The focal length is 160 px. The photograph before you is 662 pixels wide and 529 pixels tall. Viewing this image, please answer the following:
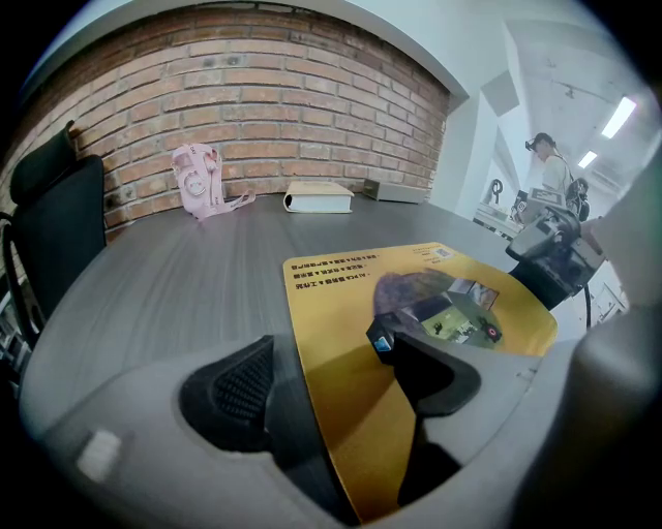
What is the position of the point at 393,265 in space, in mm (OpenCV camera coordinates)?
(80, 5, 201)

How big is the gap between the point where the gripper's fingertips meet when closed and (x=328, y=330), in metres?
0.01

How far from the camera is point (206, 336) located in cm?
9.6

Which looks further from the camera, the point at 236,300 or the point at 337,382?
the point at 236,300

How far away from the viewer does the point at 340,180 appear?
57.7cm

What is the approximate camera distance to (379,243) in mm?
253

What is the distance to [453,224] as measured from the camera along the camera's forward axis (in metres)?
0.42

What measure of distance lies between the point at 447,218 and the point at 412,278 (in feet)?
1.53

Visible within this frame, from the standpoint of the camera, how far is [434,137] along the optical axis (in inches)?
25.42

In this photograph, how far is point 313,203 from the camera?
34.4 cm

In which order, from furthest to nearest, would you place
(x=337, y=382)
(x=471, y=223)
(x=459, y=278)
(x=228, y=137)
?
1. (x=471, y=223)
2. (x=228, y=137)
3. (x=459, y=278)
4. (x=337, y=382)

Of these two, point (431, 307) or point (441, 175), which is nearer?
point (431, 307)

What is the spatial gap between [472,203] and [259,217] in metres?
1.26

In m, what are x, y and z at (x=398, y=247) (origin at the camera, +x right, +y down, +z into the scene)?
(0.107, -0.023, 0.245)

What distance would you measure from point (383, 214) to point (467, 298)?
0.981 ft

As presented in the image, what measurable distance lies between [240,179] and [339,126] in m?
0.39

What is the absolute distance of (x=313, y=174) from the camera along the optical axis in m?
0.52

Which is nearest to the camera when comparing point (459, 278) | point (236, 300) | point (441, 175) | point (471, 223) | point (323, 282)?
point (236, 300)

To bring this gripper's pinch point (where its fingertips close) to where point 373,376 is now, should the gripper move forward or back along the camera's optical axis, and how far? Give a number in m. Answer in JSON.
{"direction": "back", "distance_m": 0.020}

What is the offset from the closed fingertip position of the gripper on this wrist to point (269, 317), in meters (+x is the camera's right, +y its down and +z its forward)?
(-0.062, -0.006, 0.012)

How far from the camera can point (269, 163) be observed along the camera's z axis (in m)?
0.43

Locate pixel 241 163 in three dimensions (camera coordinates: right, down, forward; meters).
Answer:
(-0.284, -0.302, 0.394)

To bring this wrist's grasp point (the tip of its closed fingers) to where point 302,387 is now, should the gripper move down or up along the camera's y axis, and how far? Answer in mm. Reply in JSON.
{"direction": "down", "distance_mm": 27}

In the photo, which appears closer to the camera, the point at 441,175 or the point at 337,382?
the point at 337,382

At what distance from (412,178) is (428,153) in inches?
7.56

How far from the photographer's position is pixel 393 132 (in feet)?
1.79

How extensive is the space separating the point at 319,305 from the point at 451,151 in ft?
3.64
